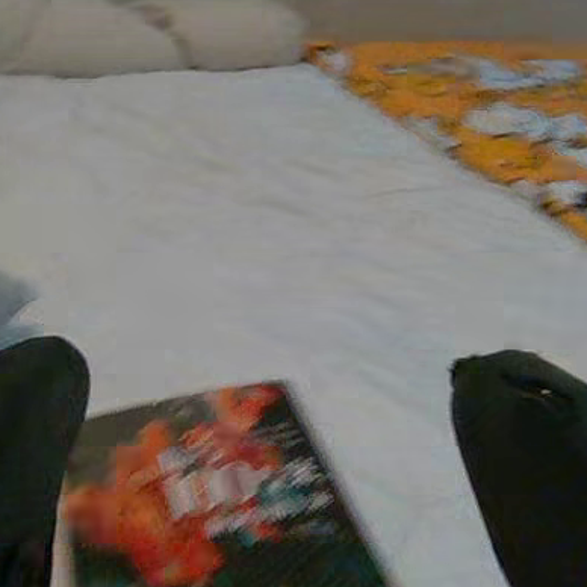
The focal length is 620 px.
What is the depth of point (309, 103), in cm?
93.1
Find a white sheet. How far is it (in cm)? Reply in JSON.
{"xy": [215, 227], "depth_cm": 59.3}
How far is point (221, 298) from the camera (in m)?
0.49
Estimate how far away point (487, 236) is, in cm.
61.0
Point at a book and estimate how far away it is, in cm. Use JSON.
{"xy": [224, 566], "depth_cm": 28.5}
